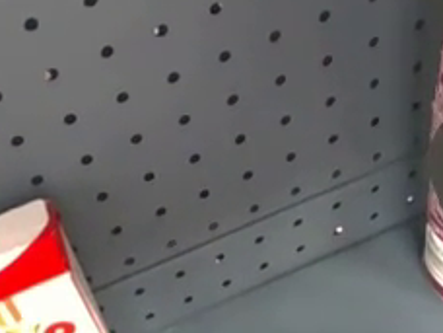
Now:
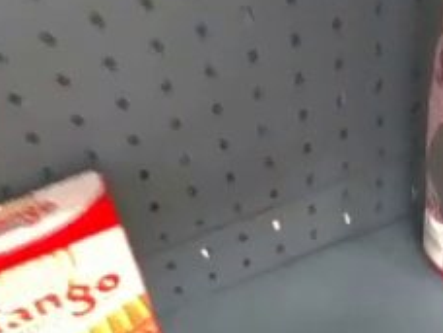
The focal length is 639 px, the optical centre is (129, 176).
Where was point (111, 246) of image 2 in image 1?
[59, 292]
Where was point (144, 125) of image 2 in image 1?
[98, 141]
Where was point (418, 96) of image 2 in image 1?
[420, 92]
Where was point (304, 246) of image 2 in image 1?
[290, 262]
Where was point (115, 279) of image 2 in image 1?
[67, 327]
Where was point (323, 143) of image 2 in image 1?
[310, 150]
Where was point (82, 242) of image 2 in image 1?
[24, 292]
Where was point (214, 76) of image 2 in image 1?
[178, 82]
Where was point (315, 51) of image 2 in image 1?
[299, 48]
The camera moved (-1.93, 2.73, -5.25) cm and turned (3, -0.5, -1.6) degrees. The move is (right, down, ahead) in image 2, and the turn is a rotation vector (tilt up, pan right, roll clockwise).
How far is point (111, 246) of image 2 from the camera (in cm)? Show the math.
Match in image 1: (59, 292)
Lens distortion: small
With the camera's turn undone = (59, 292) rotated by (-3, 0.5, 1.6) degrees = (60, 325)
Disparity in y = 325 - 246 = 79 px
Pixels from centre = 325 - 176 = 149 px
Depth = (focal length · move down - pixels from centre · move ahead) / disparity = (639 · 2.73 - 149 · (-5.25)) / 79 = (1744.47 - (-782.25)) / 79 = 2526.72 / 79 = 32.0 cm
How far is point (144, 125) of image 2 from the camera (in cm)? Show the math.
Match in image 1: (98, 141)
Lens distortion: small
With the camera's turn undone = (98, 141) rotated by (-3, 0.5, 1.6) degrees = (104, 174)
Disparity in y = 174 - 125 = 49 px
Pixels from centre = 174 - 176 = -2 px
Depth = (focal length · move down - pixels from centre · move ahead) / disparity = (639 · 2.73 - (-2) · (-5.25)) / 49 = (1744.47 - 10.5) / 49 = 1733.97 / 49 = 35.4 cm
